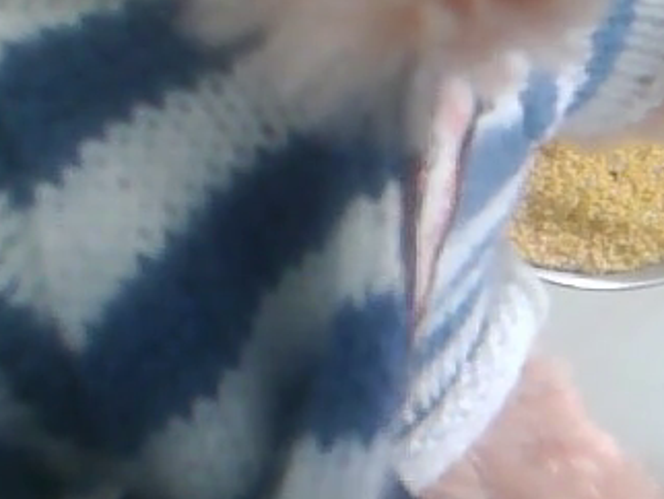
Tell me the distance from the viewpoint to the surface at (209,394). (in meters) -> Its depth is about 0.085 m.
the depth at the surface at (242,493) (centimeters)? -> 8.5 cm.
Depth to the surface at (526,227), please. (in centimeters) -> Roughly 22.9 cm.
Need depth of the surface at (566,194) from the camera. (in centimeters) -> Close to 23.2 cm.
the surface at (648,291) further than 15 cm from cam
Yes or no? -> Yes.
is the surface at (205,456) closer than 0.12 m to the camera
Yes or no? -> Yes.
